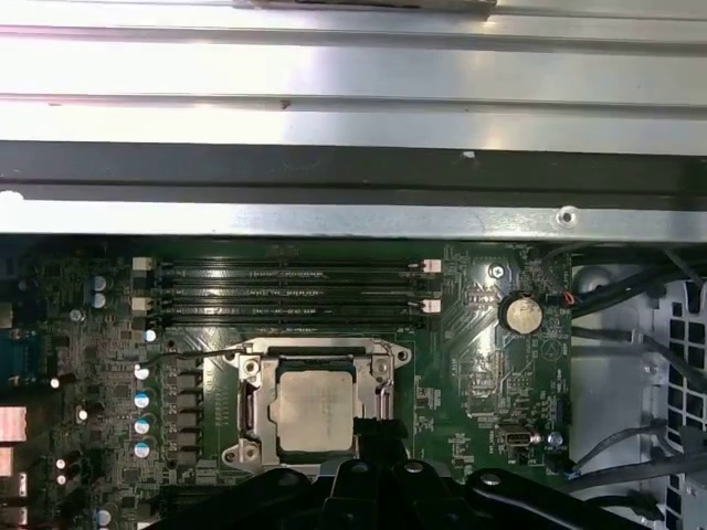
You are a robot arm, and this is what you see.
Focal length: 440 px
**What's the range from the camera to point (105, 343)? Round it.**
9 inches.

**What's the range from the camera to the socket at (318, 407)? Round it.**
9 inches.

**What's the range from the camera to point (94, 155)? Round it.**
3 inches.

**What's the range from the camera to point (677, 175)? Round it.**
4 inches.

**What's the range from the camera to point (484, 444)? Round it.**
10 inches.

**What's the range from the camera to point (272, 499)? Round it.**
4 inches.

